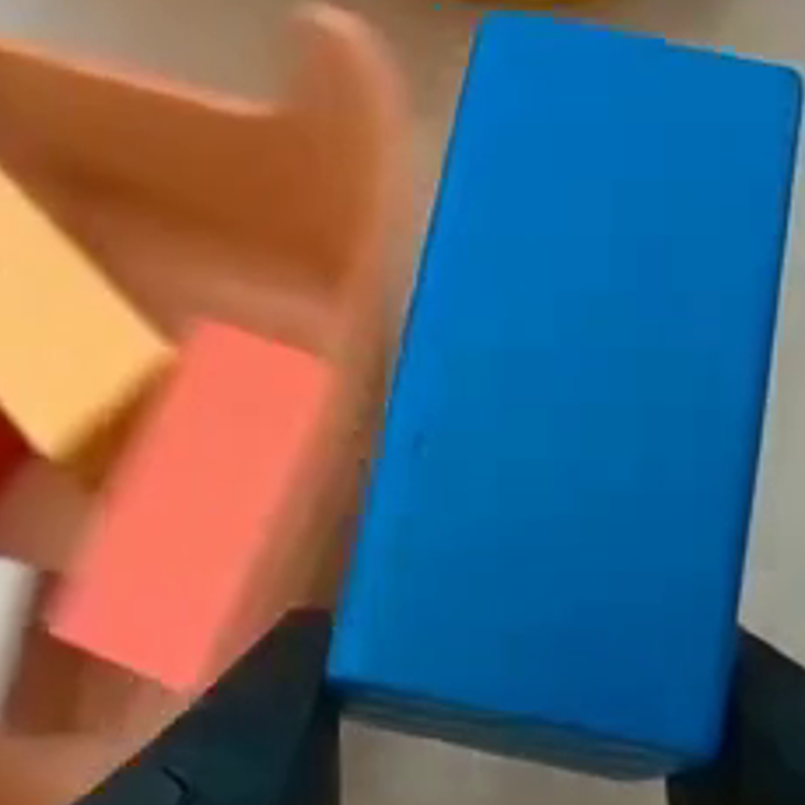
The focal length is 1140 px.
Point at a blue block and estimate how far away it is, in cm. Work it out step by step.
Location: (537, 614)
Edges: (401, 358), (757, 434)
Apparent size = sqrt((757 - 401)^2 + (434 - 358)^2) = 364 px
Real size ≈ 2.8 cm
Distance from the camera = focal length * real size / apparent size = 1140 * 2.8 / 364 = 8.8 cm
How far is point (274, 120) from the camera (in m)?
0.180
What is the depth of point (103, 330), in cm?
20.1
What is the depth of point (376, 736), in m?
0.205
